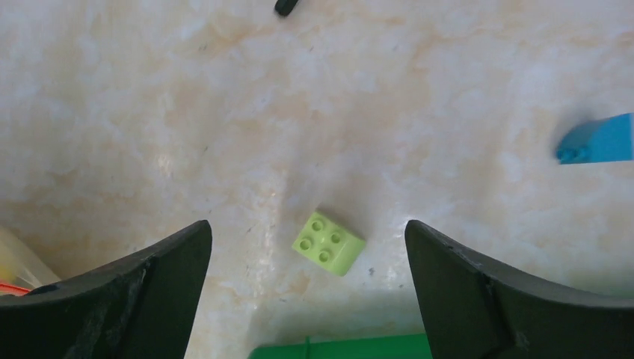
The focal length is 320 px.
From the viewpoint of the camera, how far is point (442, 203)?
0.818 ft

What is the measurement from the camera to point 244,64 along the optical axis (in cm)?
25.6

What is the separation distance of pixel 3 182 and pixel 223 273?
202mm

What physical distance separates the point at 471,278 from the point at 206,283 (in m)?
0.224

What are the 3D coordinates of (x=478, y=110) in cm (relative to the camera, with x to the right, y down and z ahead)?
(12.4, -5.5, 24.7)

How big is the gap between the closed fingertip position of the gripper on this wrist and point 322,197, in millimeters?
106

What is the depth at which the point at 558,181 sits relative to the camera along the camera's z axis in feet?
0.802

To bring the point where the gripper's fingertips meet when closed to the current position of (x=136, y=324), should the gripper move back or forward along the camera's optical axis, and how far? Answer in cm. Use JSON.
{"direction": "back", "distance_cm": 6.5}

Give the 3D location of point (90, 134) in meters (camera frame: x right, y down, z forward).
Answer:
(-0.187, -0.039, 0.264)

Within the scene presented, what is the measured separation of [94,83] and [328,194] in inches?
8.37

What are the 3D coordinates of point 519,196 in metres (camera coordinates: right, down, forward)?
(0.155, 0.011, 0.246)

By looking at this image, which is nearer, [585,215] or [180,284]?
[180,284]

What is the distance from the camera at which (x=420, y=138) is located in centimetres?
25.0

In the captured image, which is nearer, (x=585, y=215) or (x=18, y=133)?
(x=585, y=215)

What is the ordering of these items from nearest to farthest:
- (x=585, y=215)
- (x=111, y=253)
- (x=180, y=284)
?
(x=180, y=284) → (x=585, y=215) → (x=111, y=253)

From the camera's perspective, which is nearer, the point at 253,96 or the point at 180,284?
the point at 180,284

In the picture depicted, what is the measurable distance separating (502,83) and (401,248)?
14.9 centimetres

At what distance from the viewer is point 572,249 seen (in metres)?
0.244

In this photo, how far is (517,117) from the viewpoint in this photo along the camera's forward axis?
0.805 feet

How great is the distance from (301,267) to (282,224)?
38 millimetres

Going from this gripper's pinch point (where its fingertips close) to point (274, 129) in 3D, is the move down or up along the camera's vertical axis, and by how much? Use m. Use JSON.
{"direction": "up", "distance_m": 0.061}

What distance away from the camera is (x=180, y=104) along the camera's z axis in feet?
0.851

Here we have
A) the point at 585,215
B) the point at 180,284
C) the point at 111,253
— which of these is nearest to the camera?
the point at 180,284

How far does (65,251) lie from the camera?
0.266 metres

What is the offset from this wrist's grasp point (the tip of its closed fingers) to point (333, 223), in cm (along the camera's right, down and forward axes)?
(1.6, 1.0, 8.6)

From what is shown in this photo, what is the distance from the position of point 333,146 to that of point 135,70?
17.3 centimetres

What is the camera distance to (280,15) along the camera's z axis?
0.833 ft
